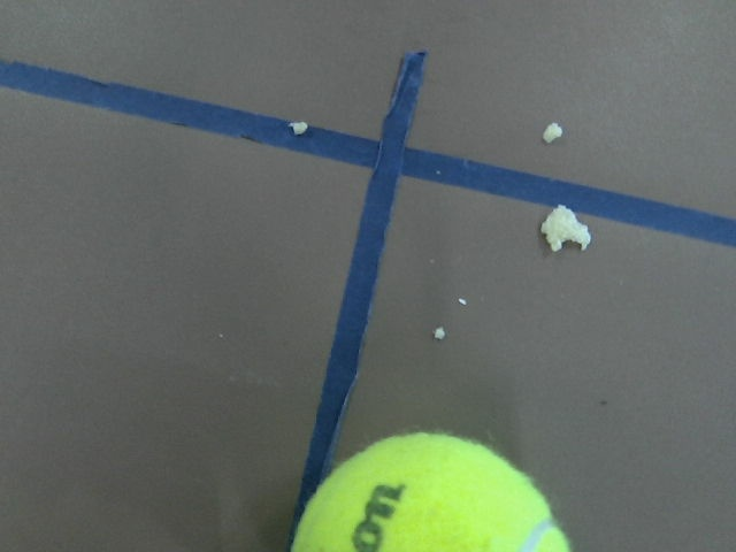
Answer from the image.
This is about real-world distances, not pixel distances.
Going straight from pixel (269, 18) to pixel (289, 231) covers 77 millimetres.
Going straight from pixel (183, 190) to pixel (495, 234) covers 105 millimetres.
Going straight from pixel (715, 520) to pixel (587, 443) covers 48 millimetres.
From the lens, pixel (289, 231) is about 178 millimetres away.
